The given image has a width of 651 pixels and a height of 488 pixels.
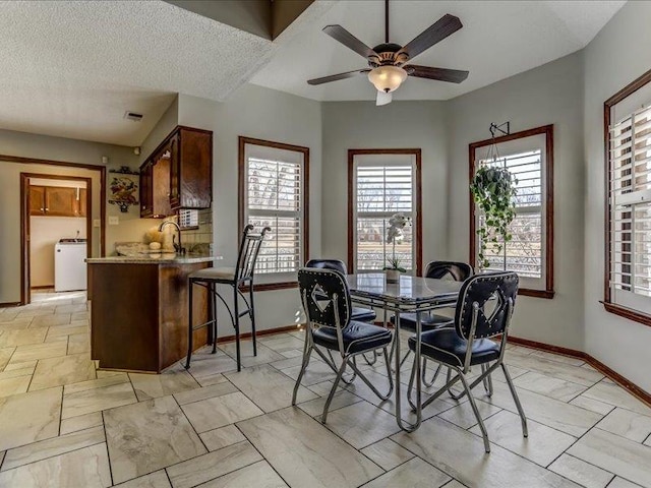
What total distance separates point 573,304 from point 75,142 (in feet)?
22.2

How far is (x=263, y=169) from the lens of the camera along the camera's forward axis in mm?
4094

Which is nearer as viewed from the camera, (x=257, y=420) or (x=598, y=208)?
(x=257, y=420)

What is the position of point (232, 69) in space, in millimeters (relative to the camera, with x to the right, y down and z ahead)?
(-793, -1487, 3117)

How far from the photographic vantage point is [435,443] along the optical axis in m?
1.94

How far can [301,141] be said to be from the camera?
4328 mm

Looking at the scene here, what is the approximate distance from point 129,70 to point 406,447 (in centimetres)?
353

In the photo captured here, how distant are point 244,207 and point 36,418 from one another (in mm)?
2414

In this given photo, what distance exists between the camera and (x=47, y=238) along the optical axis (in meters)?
7.62

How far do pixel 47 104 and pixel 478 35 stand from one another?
455 centimetres

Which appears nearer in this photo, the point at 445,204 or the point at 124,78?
the point at 124,78

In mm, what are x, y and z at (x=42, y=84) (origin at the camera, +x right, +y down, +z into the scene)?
(-2675, -1503, 3453)

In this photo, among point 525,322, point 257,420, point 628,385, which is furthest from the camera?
point 525,322

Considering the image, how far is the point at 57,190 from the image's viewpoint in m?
7.50

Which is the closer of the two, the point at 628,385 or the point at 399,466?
the point at 399,466

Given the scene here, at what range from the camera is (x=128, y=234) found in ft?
19.3

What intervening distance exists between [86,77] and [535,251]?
4.57 m

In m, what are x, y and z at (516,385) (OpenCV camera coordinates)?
(1.43, 1.06, 2.74)

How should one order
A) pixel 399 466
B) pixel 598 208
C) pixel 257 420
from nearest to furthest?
pixel 399 466 → pixel 257 420 → pixel 598 208

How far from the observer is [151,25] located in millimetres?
2438

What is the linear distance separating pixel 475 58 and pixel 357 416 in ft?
11.6

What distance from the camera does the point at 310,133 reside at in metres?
4.39

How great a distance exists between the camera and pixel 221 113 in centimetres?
383
